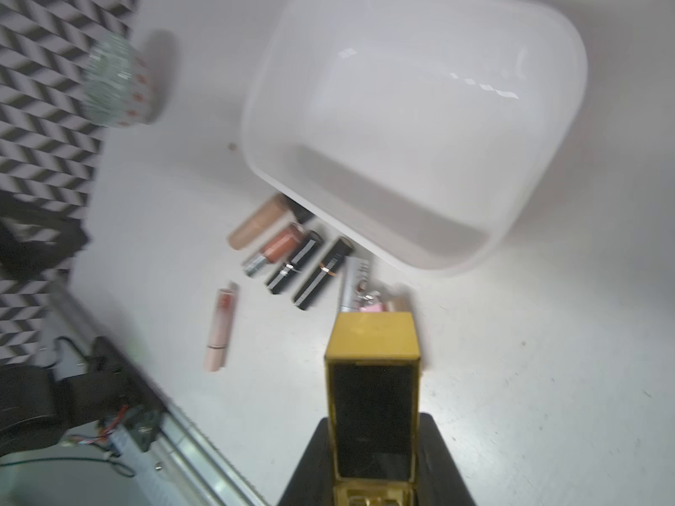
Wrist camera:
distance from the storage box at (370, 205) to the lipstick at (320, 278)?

They're about 8.1cm apart.

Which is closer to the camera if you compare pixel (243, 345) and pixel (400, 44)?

Pixel (400, 44), by the look of it.

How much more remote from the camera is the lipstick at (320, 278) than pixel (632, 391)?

That's about 10.8cm.

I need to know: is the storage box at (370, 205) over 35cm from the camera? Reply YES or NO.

NO.

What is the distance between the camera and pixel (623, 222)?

The depth is 17.6cm.

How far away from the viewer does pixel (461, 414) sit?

That's 21.4cm.

